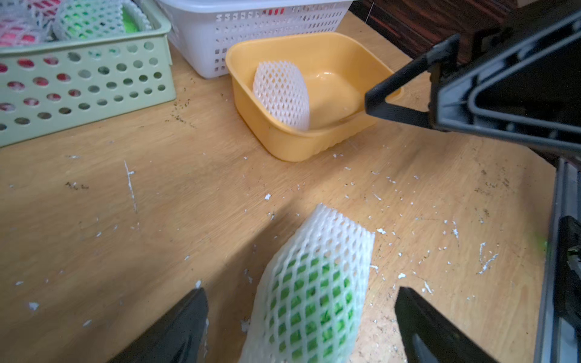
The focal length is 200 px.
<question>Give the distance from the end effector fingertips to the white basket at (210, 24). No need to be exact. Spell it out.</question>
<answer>eleven inches</answer>
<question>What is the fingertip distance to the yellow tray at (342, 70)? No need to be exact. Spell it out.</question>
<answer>fifteen inches</answer>
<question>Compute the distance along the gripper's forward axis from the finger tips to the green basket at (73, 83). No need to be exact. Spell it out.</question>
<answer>six inches</answer>
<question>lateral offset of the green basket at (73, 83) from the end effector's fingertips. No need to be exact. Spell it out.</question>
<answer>left eight inches</answer>
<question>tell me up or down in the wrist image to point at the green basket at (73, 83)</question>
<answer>up</answer>
